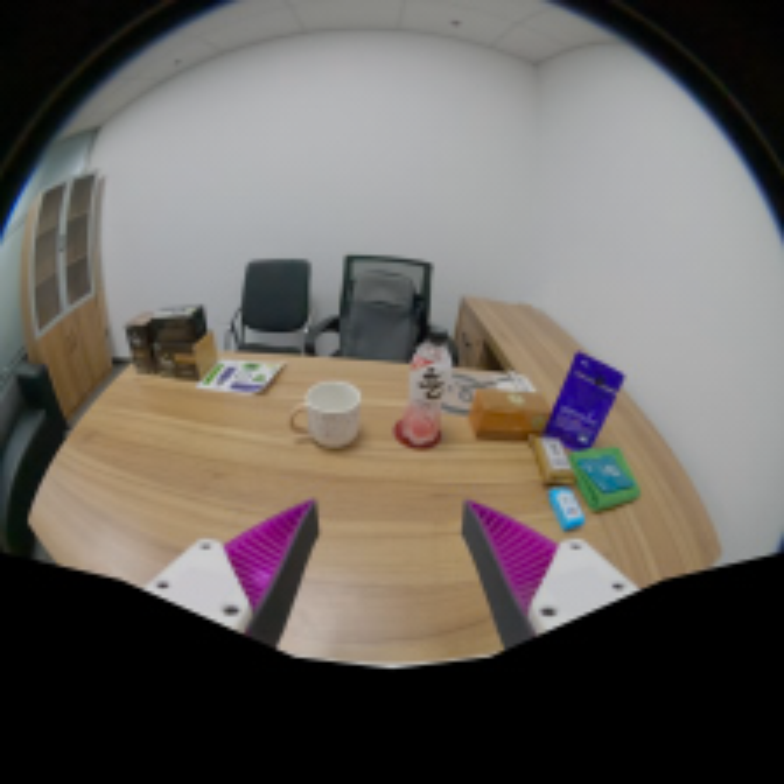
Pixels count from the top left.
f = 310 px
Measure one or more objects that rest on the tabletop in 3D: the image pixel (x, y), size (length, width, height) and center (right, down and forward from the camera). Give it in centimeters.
- small blue packet: [565, 505]; [7.9, 4.8, 2.3]; [29.2, 19.8, 42.4] cm

